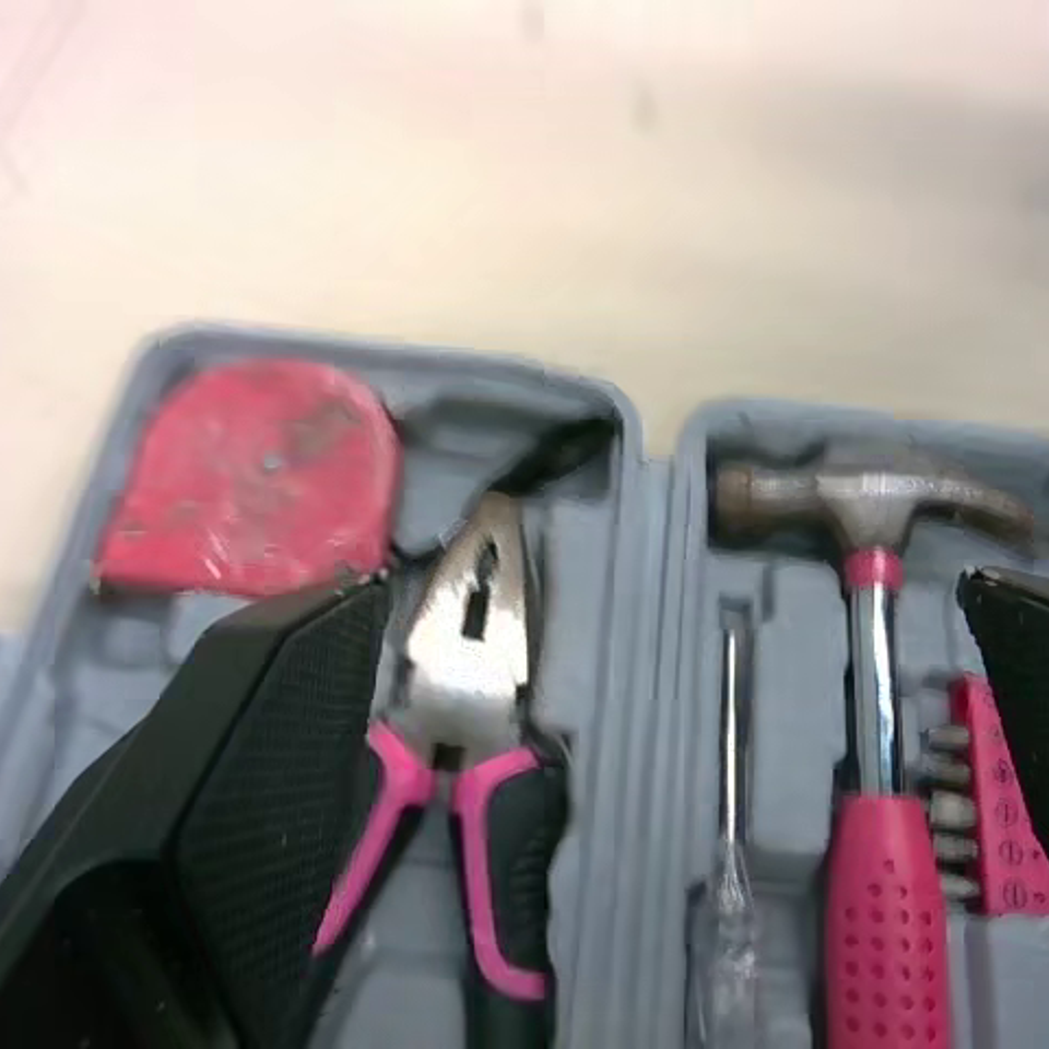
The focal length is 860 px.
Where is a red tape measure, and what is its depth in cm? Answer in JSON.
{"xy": [243, 481], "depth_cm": 18.9}
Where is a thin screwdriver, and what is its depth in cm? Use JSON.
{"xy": [726, 720], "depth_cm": 17.6}
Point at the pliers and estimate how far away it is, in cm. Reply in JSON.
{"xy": [460, 656], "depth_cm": 17.6}
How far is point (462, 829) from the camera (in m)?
0.161
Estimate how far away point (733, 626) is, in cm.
18.8
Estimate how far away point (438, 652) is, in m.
0.176
